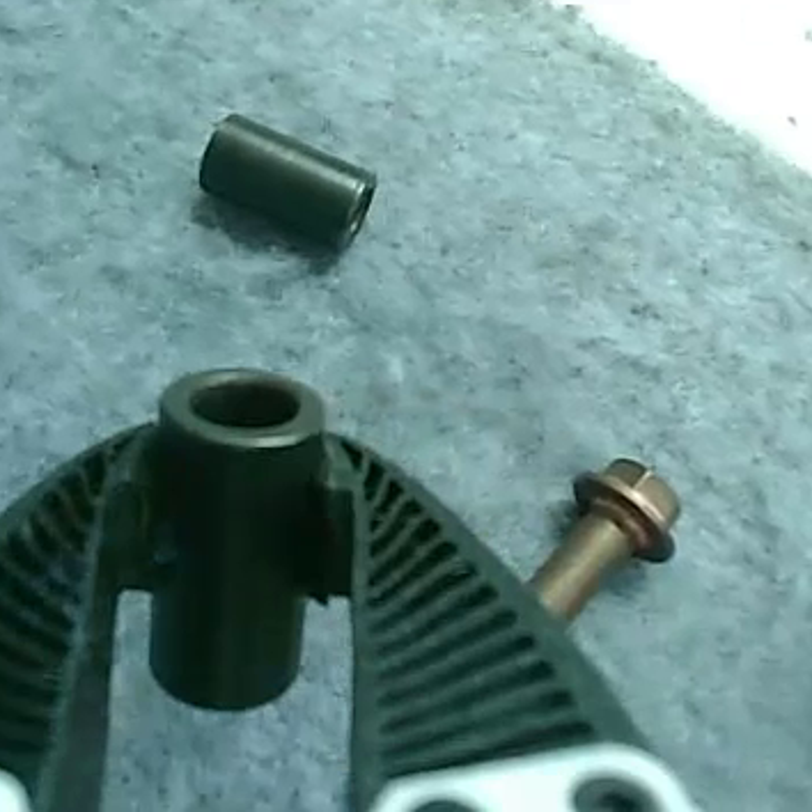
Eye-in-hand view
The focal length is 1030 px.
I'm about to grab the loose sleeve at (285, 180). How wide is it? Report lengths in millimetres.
18 mm
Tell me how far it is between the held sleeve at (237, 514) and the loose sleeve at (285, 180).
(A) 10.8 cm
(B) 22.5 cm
A
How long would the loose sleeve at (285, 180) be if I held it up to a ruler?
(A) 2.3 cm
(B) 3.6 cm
B
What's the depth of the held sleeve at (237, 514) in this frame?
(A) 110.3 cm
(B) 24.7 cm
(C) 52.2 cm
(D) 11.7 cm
D
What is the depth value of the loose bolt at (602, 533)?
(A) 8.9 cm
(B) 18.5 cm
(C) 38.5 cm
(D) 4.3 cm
B
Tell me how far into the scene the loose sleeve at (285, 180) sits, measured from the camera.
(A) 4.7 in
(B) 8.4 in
B
